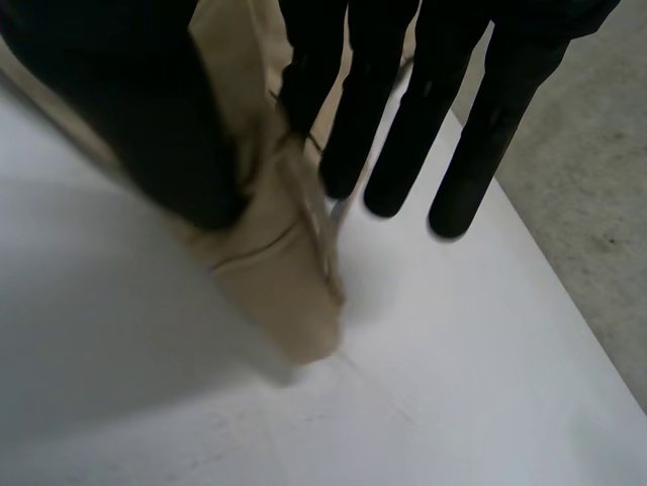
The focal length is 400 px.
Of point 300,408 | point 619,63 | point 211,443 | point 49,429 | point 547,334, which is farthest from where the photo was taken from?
point 619,63

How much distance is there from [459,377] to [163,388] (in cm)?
16.5

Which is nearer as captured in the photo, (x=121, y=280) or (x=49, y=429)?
(x=49, y=429)

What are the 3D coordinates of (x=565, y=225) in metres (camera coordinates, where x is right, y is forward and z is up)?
(0.338, 0.543, 0.020)

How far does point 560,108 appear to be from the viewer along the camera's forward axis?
0.549 meters

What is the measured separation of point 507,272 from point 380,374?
10.49 inches

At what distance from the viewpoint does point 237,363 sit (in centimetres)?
12.6

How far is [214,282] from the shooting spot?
13.6 centimetres

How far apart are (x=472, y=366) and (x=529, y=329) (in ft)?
0.451

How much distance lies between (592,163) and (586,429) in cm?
36.5

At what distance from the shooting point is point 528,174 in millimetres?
578

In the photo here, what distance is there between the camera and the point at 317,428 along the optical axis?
13.5 centimetres

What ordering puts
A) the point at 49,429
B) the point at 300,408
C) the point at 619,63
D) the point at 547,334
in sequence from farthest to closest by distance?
the point at 619,63, the point at 547,334, the point at 300,408, the point at 49,429

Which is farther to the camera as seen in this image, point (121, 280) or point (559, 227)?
point (559, 227)

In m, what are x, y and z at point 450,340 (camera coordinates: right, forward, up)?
(0.076, 0.232, -0.059)

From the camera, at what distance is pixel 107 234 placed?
0.392 feet

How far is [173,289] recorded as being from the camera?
0.408 feet

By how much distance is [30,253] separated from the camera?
103 millimetres

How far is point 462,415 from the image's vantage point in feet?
0.651

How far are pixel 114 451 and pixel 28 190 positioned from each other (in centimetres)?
7.4

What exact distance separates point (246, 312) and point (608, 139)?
568 millimetres

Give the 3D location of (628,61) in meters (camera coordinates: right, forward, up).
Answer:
(0.389, 0.498, 0.225)

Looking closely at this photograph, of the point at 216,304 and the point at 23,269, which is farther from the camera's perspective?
the point at 216,304
